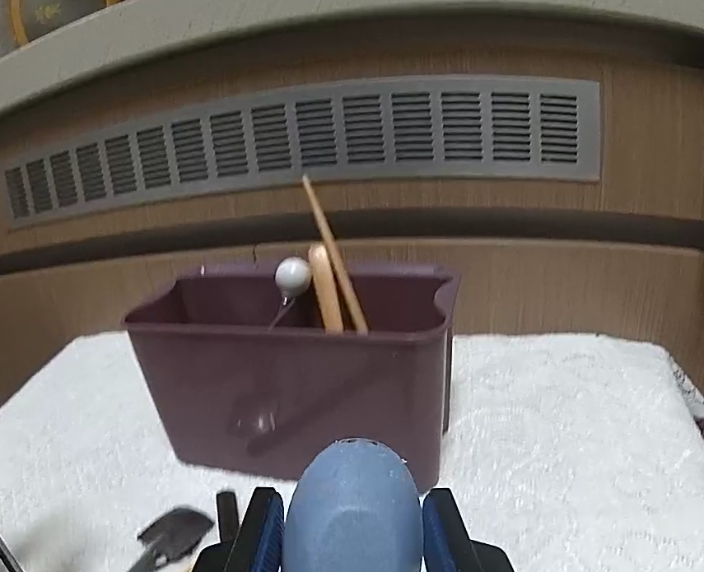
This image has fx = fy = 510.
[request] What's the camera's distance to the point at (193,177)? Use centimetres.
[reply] 42.1cm
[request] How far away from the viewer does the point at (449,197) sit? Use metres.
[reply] 0.391m
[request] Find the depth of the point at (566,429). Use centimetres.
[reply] 30.3cm
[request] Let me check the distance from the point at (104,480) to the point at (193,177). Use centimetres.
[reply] 25.9cm
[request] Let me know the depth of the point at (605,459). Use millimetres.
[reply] 270mm
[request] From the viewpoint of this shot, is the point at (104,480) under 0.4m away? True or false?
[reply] true
